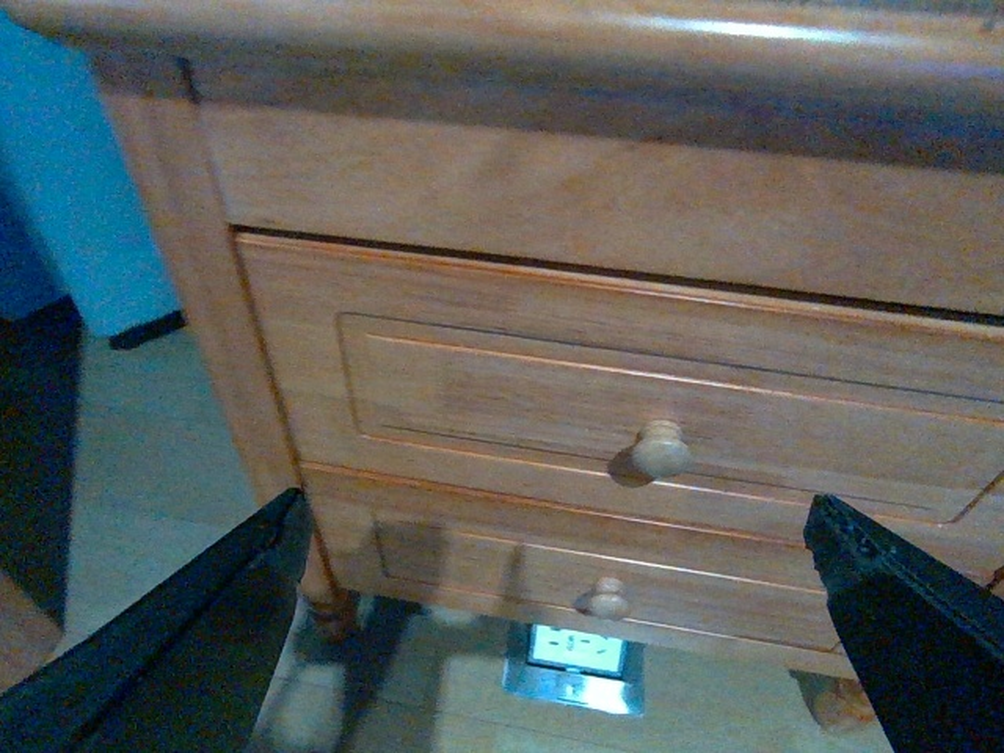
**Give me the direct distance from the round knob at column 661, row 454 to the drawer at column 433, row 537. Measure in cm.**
16.5 cm

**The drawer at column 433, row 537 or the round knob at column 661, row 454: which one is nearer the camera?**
The round knob

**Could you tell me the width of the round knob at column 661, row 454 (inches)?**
0.9 in

